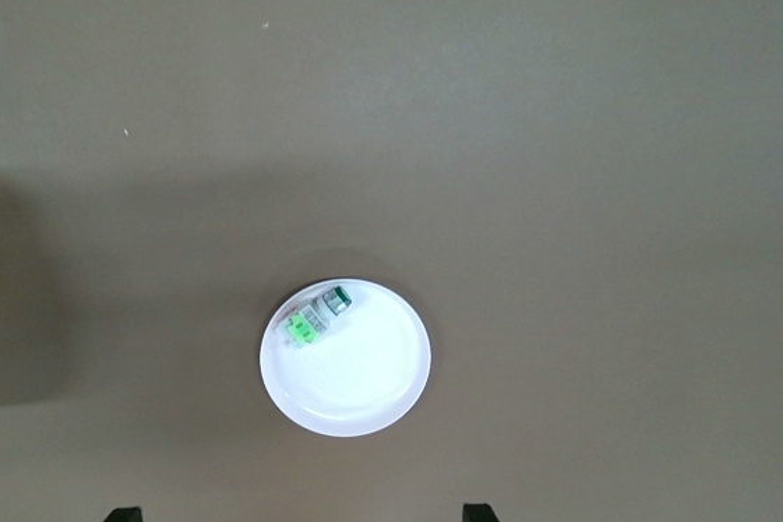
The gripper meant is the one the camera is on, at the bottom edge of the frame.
> How far to go forward till I'm level with the component at column 313, row 318?
Approx. 399 millimetres.
> Q: Based on the wrist camera image, which vertical direction must the end effector shift to point directly at the component at column 313, row 318?
Shift up.
